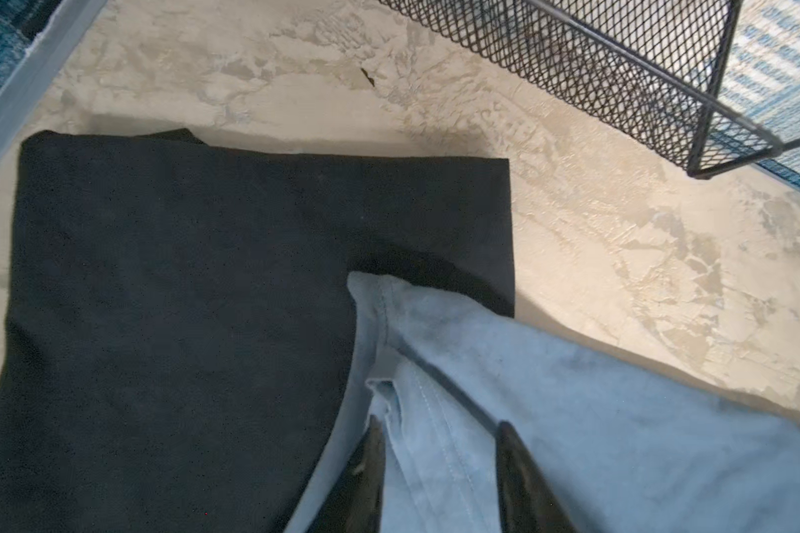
- Would you say the folded black t-shirt located at (187, 292) is less than 7 cm from the gripper's fingertips? Reply YES or NO.
- NO
- Robot, how far are your fingertips from the blue-grey t-shirt located at (600, 449)?
- The separation between the fingertips and the blue-grey t-shirt located at (600, 449) measures 18.1 cm.
